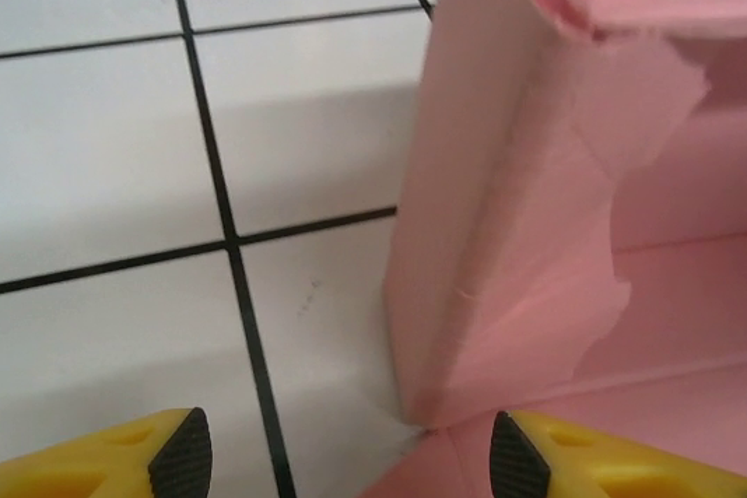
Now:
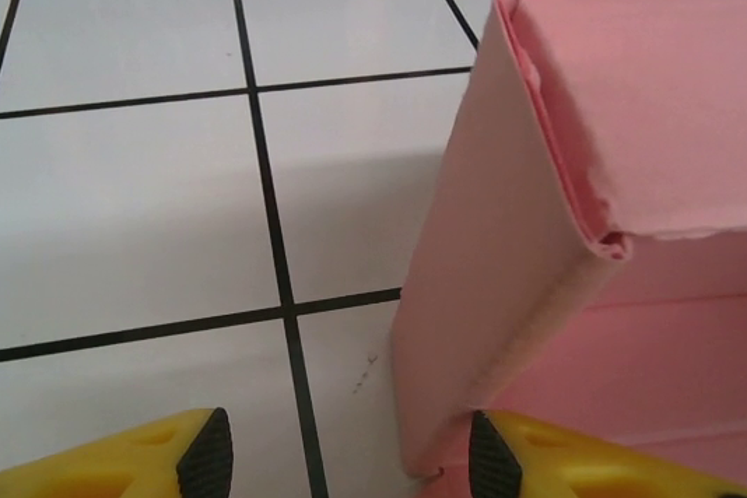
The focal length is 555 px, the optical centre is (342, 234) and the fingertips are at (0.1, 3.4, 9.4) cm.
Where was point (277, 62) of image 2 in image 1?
[214, 5]
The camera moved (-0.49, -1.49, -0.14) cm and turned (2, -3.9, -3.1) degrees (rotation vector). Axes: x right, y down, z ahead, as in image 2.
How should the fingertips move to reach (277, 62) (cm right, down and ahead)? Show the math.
Same point in image 1: (214, 5)
Lens distortion: small
With the camera's turn undone = (214, 5) rotated by (-2, 3.9, 3.1) degrees = (266, 25)
Disparity in y = 25 - 62 = -37 px
Pixels from centre = 25 - 234 = -209 px
Depth = (focal length × move down - pixels from centre × move ahead) / disparity = (555 × (-1.49) - (-209) × (-0.14)) / (-37) = (-826.95 - 29.26) / (-37) = -856.21 / (-37) = 23.1 cm
Right of the camera = (x - centre x) × depth / focal length = (277 - 342) × 23.1 / 555 = -2.7 cm
Down from the camera = (y - centre y) × depth / focal length = (62 - 234) × 23.1 / 555 = -7.2 cm
Offset = (right, down, depth) - fingertips = (-2.7, -7.2, 23.1) - (0.1, 3.4, 9.4) = (-2.8, -10.6, 13.7) cm
If I closed now, would that point be between the fingertips? no
